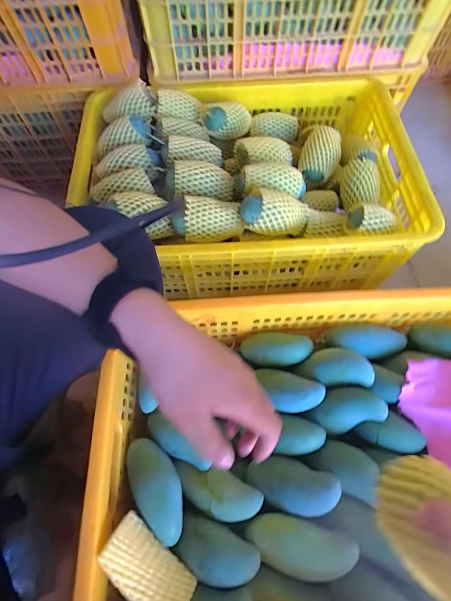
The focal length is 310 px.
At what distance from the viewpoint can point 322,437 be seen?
1.372 feet

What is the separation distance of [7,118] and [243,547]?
35.20 inches

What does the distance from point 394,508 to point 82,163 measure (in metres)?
0.684

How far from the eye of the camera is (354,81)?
64.1cm

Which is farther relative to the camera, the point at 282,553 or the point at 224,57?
the point at 224,57

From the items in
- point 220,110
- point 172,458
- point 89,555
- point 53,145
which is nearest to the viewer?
point 89,555

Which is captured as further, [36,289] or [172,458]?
[172,458]

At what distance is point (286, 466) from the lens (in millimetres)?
416

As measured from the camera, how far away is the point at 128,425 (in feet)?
1.446

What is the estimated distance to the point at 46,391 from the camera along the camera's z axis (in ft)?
1.266

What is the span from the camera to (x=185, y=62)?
1.984 ft

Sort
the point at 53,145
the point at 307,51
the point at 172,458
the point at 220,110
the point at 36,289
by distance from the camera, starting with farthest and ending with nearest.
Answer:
the point at 53,145 → the point at 307,51 → the point at 220,110 → the point at 172,458 → the point at 36,289

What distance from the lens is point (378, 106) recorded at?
639 mm

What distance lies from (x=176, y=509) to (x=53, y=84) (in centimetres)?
78.4

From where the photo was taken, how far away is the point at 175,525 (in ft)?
1.203

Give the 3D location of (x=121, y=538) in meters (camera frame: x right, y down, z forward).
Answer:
(-0.113, 0.258, 0.333)

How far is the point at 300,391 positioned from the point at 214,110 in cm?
52.0

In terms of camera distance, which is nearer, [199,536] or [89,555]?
[89,555]

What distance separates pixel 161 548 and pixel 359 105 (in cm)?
82.3

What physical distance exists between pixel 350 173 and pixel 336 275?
186 millimetres

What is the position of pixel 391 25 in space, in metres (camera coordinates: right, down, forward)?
(0.323, -0.536, 0.600)

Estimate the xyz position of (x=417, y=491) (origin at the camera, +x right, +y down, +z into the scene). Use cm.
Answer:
(13.5, 13.5, 21.7)

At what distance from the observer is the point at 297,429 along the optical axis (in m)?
0.421
